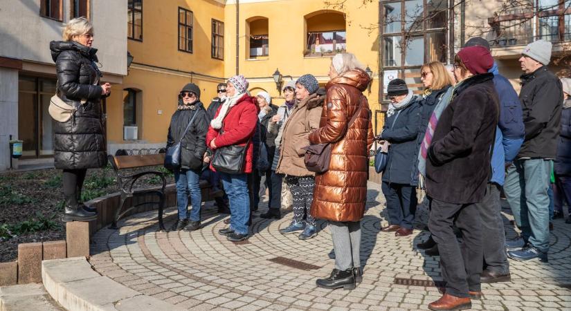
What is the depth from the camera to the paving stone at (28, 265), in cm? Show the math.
Edges: (30, 243), (30, 283)
True size across the view ≈ 36.1 cm
Size in the image = 283 - 243 = 40 px
Focal length ≈ 490 px
Distance = focal length * true size / size in the image = 490 * 36.1 / 40 = 442.2 cm
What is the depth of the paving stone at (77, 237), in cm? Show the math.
Edges: (77, 221), (77, 257)
True size across the view ≈ 34.2 cm
Size in the image = 257 - 221 = 36 px
Distance = focal length * true size / size in the image = 490 * 34.2 / 36 = 465.5 cm
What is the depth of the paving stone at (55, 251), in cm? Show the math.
Edges: (42, 250), (66, 250)
True size across the view ≈ 21.7 cm
Size in the image = 66 - 42 = 24 px
Distance = focal length * true size / size in the image = 490 * 21.7 / 24 = 443.0 cm
